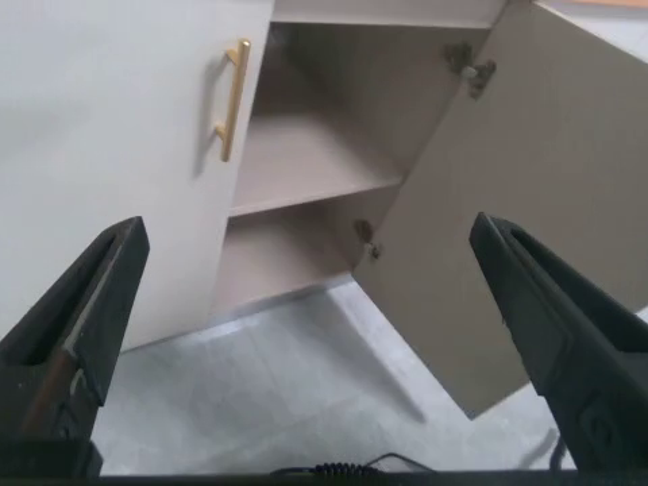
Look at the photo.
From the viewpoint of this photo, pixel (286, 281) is 0.955 m away.
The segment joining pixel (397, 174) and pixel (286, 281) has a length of 0.323 m.
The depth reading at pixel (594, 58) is 0.578 m.
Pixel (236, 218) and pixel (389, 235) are 0.342 m apart.
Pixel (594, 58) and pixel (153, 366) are 0.870 m apart.
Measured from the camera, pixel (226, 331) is 0.948 m away.
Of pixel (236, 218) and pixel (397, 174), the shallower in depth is pixel (397, 174).
